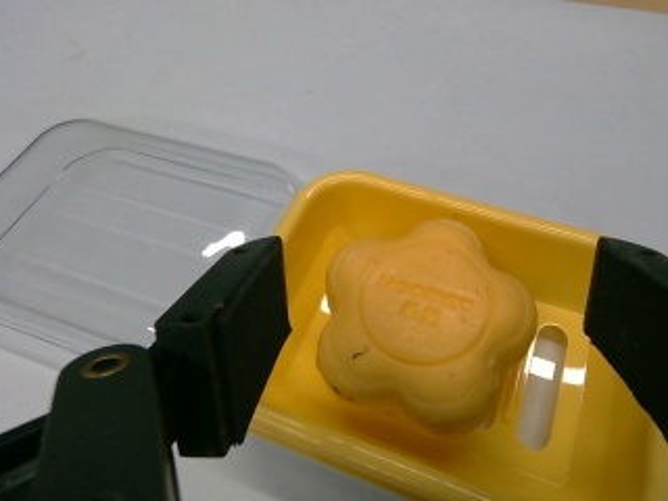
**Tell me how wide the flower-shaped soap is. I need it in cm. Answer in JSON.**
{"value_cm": 6.0}

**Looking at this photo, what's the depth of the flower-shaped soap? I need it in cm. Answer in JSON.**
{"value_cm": 12.1}

